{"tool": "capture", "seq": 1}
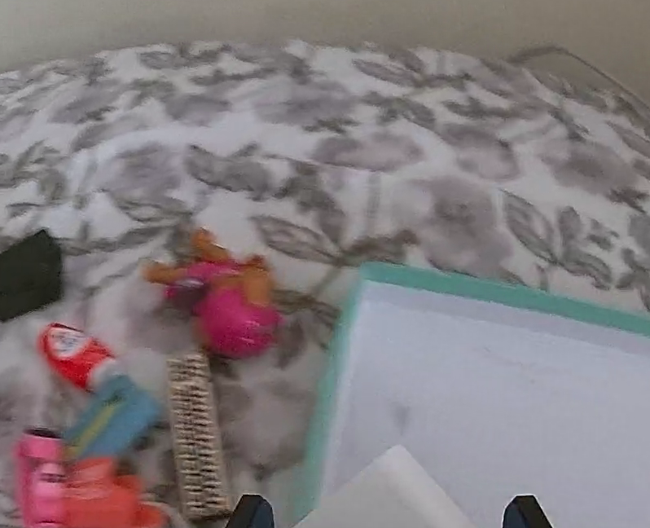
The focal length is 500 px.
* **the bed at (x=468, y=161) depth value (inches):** 12.9
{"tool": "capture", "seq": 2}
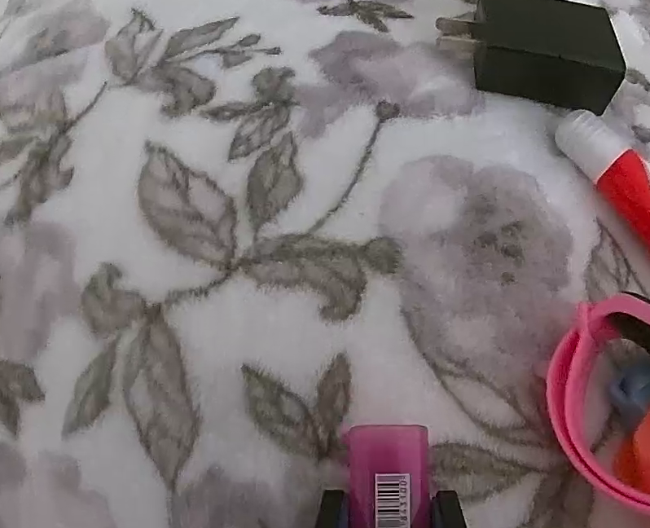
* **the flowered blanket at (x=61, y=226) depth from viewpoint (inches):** 6.2
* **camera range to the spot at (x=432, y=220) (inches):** 6.0
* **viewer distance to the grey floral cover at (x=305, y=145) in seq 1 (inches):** 13.5
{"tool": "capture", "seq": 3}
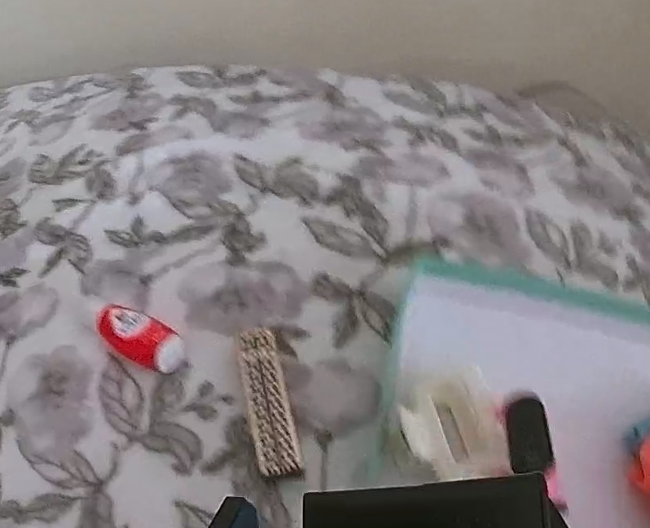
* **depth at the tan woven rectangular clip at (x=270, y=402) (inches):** 9.3
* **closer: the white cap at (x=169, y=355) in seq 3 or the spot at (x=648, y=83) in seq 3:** white cap at (x=169, y=355) in seq 3
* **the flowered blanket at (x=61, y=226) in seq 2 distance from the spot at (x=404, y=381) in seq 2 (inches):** 4.9
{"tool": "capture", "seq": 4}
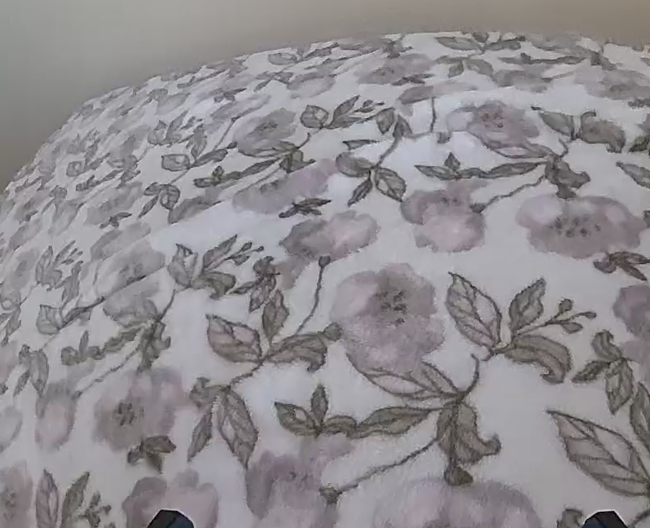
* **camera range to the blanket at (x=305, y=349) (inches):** 11.0
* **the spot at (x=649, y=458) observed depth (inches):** 7.0
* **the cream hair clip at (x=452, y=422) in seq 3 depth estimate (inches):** 8.4
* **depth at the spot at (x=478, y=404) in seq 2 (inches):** 5.1
